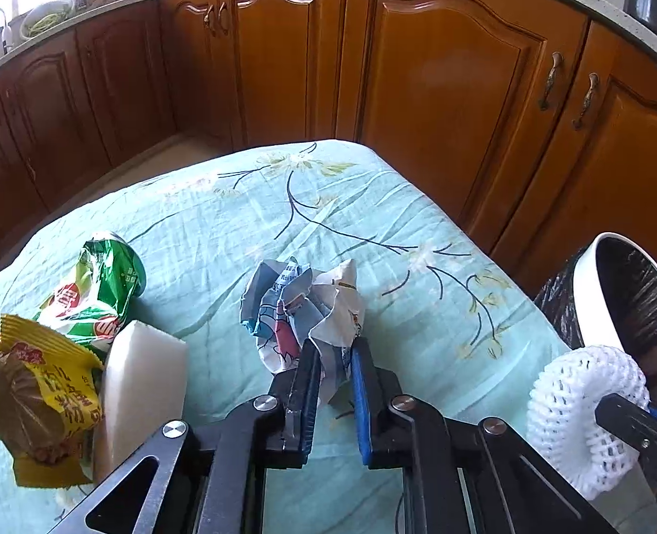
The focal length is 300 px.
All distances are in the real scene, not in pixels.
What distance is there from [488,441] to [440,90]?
56.6 cm

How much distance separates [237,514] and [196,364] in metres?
0.110

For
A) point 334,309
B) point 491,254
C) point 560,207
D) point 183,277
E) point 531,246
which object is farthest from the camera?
point 491,254

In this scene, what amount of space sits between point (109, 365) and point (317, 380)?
0.088 m

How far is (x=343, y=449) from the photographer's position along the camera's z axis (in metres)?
0.117

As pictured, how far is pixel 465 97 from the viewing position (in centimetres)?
43.4

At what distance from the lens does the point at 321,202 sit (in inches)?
8.66

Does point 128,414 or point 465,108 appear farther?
point 465,108

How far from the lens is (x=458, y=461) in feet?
0.203

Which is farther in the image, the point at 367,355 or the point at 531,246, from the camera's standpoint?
the point at 531,246

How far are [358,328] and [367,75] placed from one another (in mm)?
583

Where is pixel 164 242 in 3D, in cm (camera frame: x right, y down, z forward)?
(-11.7, -1.8, 19.1)

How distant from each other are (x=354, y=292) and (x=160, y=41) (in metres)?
1.339

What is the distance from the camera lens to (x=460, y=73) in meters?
0.408

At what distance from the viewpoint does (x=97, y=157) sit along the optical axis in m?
0.909

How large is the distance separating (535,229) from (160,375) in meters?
0.636

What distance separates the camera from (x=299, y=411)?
3.04 inches

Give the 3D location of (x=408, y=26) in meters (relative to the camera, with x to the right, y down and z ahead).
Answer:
(0.143, -0.438, 0.401)

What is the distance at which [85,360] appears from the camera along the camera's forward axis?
91mm

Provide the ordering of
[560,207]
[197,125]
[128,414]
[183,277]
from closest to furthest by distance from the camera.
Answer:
[128,414]
[183,277]
[560,207]
[197,125]

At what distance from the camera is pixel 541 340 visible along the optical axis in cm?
14.8

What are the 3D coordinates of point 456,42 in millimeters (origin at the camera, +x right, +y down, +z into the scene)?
(216, -386, 372)

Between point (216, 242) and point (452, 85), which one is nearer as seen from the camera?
point (216, 242)
